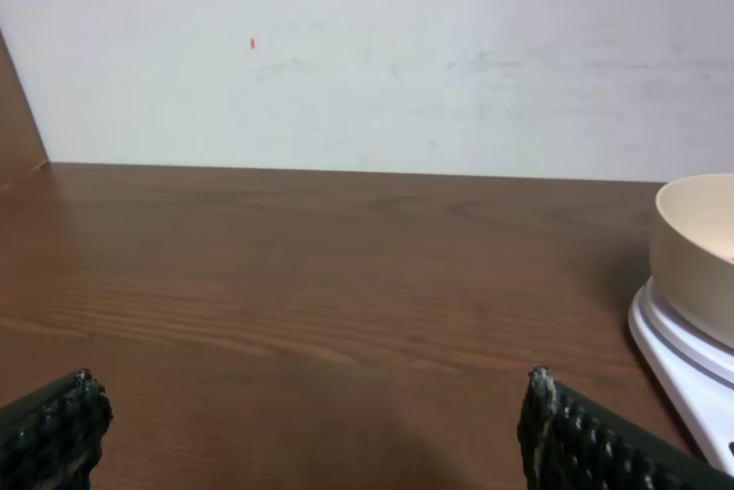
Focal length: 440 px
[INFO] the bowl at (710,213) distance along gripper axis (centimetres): 24.2
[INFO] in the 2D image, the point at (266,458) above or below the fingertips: below
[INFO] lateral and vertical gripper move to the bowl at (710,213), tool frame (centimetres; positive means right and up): (30.1, -5.3)
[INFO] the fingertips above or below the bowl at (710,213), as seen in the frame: below
